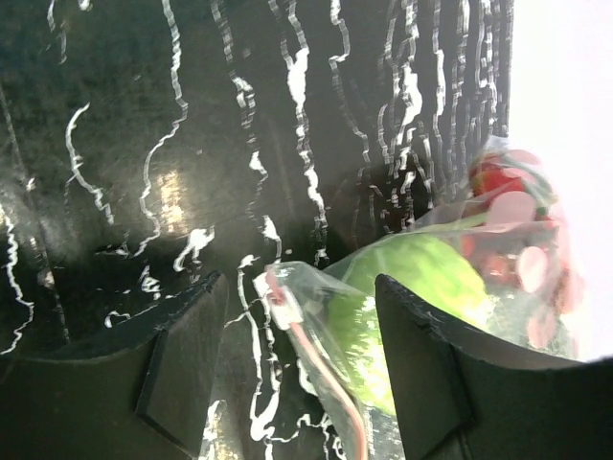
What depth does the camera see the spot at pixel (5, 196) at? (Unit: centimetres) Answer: 11.0 centimetres
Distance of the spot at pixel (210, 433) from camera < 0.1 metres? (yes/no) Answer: No
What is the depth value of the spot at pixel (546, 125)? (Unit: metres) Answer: 0.478 metres
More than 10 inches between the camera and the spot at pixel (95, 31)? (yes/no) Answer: No
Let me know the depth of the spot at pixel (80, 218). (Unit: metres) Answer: 0.125 metres
